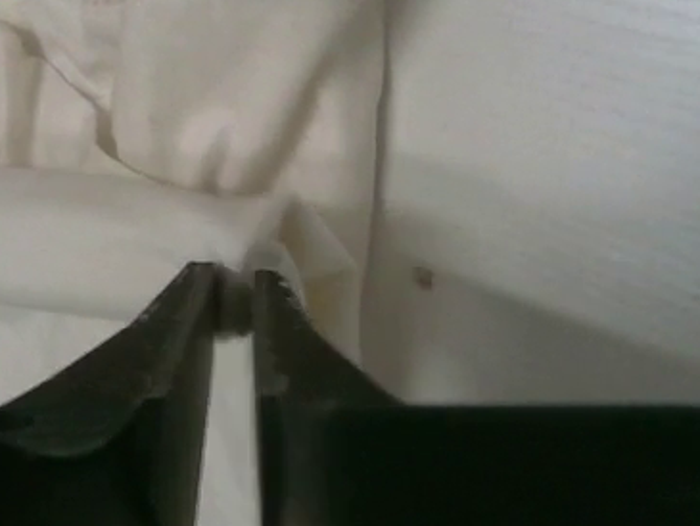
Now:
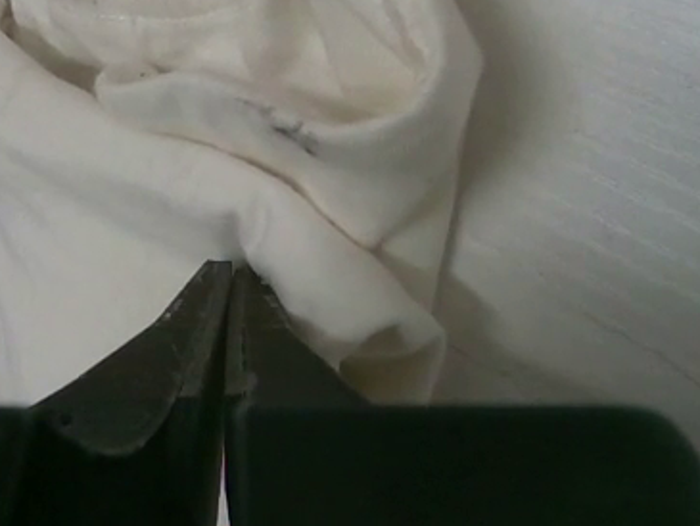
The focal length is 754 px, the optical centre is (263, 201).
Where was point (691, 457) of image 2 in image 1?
on the gripper
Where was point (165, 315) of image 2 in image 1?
on the gripper
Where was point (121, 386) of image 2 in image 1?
on the gripper
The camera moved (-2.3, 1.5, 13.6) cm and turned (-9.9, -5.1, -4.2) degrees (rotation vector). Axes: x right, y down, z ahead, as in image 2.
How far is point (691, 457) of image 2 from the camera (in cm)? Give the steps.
Same point in image 1: it moves with the camera, so can't triangulate
Estimated depth ≈ 3.5 cm
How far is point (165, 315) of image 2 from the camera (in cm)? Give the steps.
Same point in image 1: it moves with the camera, so can't triangulate
Estimated depth ≈ 11.6 cm
